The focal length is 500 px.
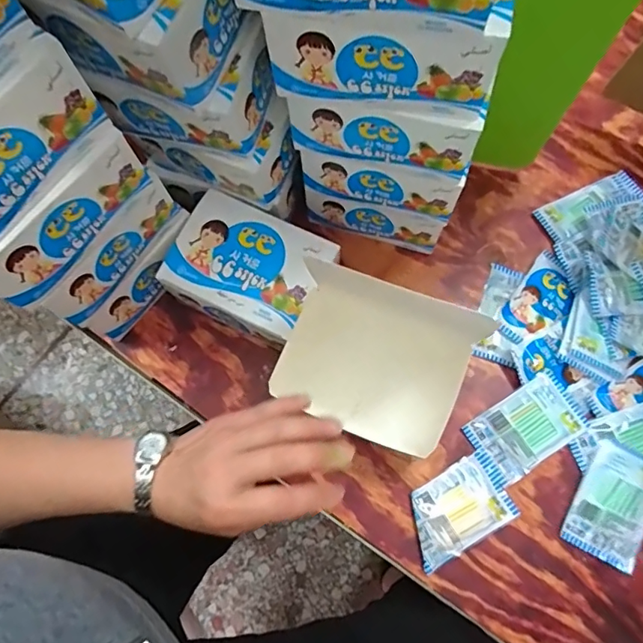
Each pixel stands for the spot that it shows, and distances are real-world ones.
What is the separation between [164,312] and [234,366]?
98mm

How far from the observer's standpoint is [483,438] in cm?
48.1

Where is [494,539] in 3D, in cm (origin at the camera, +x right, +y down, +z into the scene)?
(15.8, 20.0, 46.1)

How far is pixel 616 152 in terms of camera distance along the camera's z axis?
573 mm

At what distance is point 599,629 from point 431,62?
475mm

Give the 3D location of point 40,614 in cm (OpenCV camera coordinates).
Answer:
(-12.6, 13.1, 22.6)

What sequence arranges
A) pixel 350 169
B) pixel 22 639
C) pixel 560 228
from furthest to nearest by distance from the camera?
1. pixel 560 228
2. pixel 350 169
3. pixel 22 639

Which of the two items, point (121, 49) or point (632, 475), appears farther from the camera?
point (632, 475)

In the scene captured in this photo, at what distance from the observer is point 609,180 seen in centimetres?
54.5

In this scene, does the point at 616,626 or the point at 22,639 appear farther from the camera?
the point at 616,626

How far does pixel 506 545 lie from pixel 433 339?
20.7 cm

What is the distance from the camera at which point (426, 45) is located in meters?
0.285

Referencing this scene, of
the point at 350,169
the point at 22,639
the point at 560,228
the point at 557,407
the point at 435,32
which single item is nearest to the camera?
the point at 22,639

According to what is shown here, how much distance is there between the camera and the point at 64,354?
112.8cm

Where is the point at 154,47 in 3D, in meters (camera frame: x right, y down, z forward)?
(-0.095, -0.156, 0.286)

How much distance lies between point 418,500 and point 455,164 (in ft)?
0.966

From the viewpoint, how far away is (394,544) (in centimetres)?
45.9

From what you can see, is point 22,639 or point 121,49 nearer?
point 22,639

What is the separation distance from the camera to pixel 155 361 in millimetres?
514

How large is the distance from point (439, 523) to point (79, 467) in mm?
306

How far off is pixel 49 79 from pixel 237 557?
945 mm

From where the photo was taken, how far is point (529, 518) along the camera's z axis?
1.517ft

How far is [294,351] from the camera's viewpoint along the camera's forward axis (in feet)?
1.554
